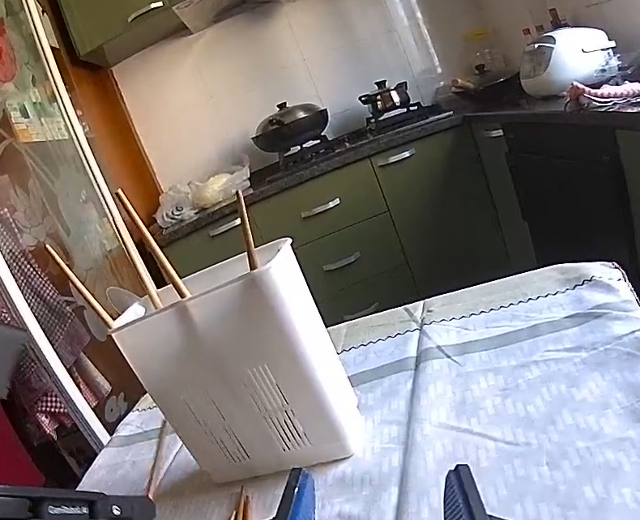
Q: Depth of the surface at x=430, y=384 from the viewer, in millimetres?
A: 389 millimetres
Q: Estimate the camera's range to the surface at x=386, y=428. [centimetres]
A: 36.5 centimetres
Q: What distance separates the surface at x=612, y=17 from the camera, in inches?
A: 54.8 inches
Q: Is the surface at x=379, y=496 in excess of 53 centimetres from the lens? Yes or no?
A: no
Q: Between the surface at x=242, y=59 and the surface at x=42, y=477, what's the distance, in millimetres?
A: 1885 millimetres
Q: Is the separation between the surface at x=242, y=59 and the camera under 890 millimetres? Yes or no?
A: no
